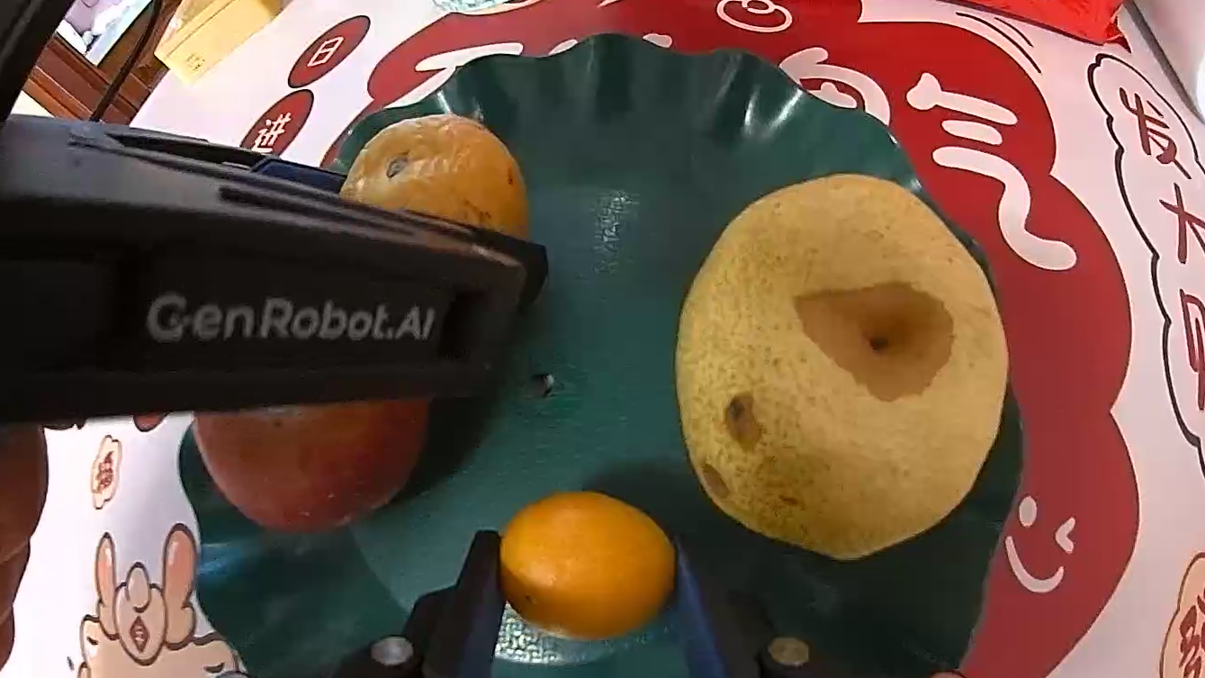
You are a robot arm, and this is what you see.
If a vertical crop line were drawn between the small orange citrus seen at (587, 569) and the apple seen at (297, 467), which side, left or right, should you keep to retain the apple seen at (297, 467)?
Left.
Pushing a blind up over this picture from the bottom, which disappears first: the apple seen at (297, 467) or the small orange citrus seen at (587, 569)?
The small orange citrus.
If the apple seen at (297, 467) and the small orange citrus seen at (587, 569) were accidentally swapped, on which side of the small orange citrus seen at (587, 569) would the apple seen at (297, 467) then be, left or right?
Right.
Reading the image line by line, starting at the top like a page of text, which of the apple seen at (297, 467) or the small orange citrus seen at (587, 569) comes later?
The small orange citrus.
